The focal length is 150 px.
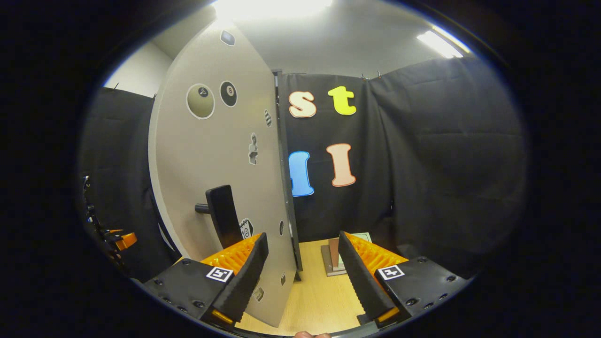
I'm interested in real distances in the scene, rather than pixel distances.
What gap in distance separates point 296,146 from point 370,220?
2.621 ft

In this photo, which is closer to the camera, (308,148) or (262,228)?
(262,228)

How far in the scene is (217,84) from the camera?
16.6 centimetres

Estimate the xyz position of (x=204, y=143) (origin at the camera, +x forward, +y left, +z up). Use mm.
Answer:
(157, 124, 41)

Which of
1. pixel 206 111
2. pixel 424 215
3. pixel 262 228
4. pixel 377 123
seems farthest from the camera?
pixel 377 123

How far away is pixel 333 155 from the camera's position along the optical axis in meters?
0.964

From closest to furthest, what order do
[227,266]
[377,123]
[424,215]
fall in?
[227,266] → [424,215] → [377,123]

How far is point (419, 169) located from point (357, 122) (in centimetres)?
58.1

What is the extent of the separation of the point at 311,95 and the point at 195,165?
1.022 metres

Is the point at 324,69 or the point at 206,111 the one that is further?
the point at 324,69

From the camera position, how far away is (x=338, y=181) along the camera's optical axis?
967 millimetres

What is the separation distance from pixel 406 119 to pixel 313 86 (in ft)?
2.350

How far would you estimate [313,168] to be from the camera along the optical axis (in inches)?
37.42

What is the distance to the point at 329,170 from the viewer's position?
3.167 ft

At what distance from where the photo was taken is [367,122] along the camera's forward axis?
0.978m

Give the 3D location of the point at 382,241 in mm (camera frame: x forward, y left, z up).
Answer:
(902, -616, -599)

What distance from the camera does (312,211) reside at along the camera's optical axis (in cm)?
95.7

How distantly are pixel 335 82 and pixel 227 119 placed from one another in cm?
110.9

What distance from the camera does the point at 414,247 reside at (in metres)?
0.663

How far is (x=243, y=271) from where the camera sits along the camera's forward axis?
7.3cm

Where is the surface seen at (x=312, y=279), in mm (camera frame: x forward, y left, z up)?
(500, -46, -533)

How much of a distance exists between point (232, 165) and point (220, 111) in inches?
3.91
